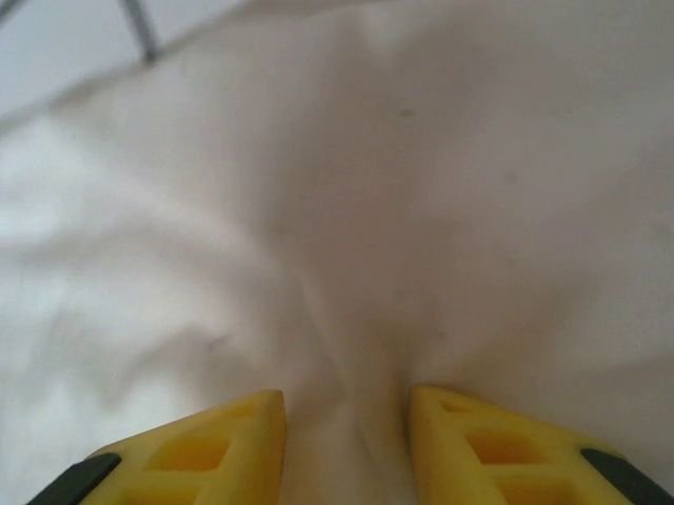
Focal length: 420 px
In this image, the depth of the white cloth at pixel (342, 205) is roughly 9.7 centimeters.
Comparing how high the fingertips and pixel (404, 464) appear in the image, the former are higher.
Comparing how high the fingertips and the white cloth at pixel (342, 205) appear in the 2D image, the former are lower.
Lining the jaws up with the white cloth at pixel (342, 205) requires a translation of 0.1 centimeters to the left and 4.0 centimeters up.
